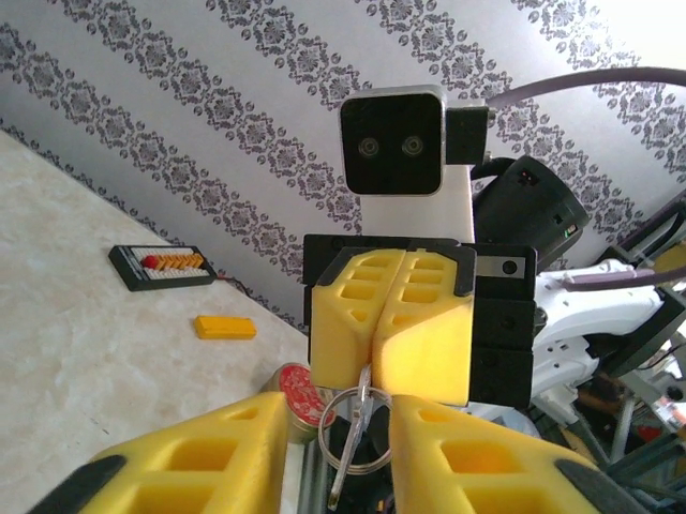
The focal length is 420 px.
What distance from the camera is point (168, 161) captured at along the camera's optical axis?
2.223ft

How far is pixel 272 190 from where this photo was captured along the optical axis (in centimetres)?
69.2

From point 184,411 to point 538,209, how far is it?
1.313 feet

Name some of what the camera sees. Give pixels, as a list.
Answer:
- ring (359, 469)
- key (351, 434)

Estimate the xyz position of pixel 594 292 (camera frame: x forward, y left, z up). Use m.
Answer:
(0.382, -0.236, -0.030)

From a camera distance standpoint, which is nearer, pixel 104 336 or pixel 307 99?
pixel 104 336

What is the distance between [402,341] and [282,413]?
0.040 m

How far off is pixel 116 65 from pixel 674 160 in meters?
0.866

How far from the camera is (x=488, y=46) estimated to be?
0.591 metres

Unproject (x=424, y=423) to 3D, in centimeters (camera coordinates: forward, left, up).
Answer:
(7.6, -1.6, -2.9)

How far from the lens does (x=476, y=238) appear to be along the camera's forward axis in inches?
9.74

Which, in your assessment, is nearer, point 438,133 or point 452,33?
point 438,133

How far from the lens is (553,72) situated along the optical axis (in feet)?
1.971

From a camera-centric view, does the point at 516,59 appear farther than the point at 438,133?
Yes

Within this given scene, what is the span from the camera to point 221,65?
615 mm

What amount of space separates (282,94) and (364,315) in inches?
22.79

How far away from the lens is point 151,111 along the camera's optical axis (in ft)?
2.123

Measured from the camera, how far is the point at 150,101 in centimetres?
64.0
